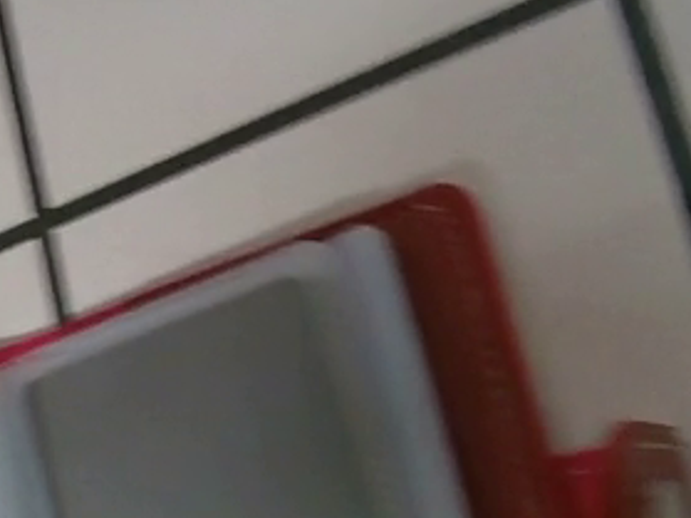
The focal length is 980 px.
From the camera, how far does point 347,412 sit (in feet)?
0.45

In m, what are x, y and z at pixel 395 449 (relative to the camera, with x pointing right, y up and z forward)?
(0.007, -0.026, 0.135)

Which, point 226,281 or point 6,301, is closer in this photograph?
point 226,281

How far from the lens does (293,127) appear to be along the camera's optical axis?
0.16 m

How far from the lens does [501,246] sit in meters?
0.14

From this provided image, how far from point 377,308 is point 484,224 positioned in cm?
2.0

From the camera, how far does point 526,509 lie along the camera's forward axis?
133 millimetres

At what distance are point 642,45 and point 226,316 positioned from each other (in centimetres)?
6.7

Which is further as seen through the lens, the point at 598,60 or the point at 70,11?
the point at 70,11

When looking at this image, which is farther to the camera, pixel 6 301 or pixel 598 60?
pixel 6 301

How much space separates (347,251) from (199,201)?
0.107 feet

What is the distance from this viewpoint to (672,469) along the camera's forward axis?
13.3cm

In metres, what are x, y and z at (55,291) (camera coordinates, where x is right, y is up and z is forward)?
(-0.052, -0.005, 0.170)

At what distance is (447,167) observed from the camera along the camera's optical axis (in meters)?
0.15

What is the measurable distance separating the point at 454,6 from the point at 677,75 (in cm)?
3.3

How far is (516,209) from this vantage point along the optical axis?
145mm

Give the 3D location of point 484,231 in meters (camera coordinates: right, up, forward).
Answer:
(0.019, 0.003, 0.146)

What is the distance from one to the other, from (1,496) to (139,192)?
0.188ft

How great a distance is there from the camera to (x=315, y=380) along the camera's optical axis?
14.0cm

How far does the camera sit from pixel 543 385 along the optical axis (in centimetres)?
14.0
